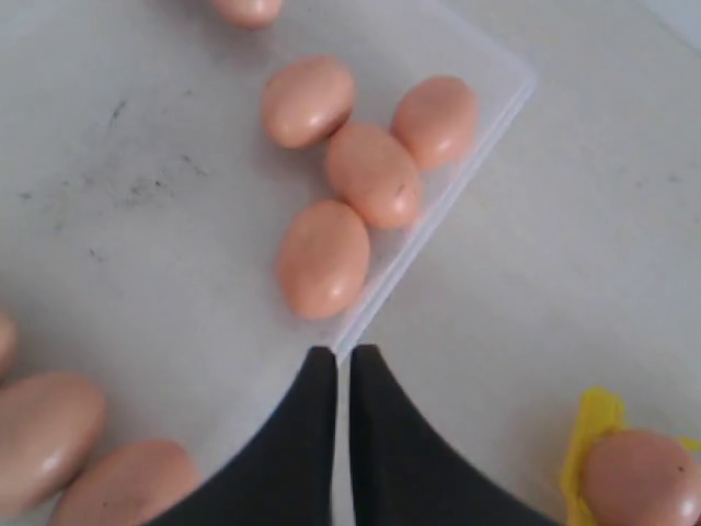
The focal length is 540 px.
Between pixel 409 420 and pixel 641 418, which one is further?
pixel 641 418

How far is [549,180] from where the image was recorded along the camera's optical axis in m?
0.33

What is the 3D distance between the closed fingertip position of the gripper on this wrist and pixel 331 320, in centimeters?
14.8

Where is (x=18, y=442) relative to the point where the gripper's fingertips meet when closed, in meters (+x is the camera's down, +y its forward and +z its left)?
(0.035, 0.060, 0.109)

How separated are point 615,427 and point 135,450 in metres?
0.23

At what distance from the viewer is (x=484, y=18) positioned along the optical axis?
0.37 m

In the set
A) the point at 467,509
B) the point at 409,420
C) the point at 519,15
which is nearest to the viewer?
the point at 467,509

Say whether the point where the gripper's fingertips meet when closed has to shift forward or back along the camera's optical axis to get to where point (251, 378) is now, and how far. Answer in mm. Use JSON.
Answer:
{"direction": "forward", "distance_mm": 128}

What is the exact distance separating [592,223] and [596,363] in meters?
0.09

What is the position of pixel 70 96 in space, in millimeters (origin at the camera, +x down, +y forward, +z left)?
(-71, 272, 139)

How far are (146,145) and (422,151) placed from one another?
0.14m

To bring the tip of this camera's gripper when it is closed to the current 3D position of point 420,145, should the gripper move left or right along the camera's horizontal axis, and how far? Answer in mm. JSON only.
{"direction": "right", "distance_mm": 37}

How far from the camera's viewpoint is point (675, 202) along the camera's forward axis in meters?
0.35

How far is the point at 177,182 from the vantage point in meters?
0.27

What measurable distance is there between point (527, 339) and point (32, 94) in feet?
0.93

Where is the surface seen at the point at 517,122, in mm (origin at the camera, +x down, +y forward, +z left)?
(-74, 343, -107)

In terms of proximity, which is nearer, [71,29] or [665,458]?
[665,458]

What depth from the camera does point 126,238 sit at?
10.08 inches

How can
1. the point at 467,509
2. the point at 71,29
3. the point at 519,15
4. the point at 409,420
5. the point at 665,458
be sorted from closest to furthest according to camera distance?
the point at 467,509
the point at 409,420
the point at 665,458
the point at 71,29
the point at 519,15

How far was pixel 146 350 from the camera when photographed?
0.24 metres

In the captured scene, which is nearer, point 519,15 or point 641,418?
point 641,418

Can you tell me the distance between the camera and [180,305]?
0.25m

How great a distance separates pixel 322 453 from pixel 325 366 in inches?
1.07

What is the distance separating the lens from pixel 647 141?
365 mm

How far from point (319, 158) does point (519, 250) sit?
4.95 inches

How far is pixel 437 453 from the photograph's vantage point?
7.6cm

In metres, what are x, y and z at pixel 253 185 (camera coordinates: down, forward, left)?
(-0.028, 0.280, 0.049)
